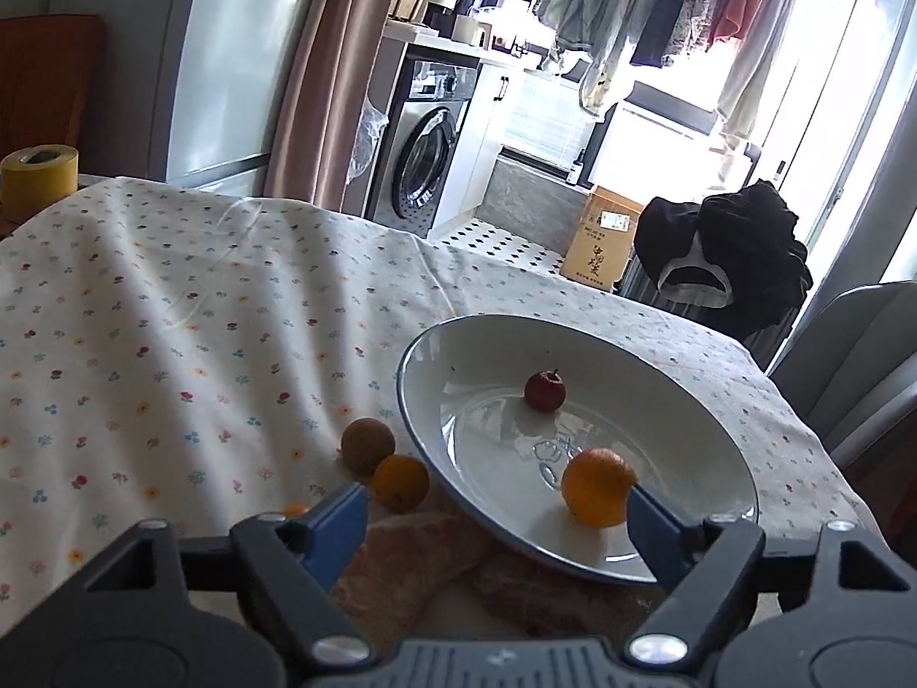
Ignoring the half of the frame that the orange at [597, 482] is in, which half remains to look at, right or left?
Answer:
left
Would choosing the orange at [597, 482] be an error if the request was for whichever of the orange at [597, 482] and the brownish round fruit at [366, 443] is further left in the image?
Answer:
yes
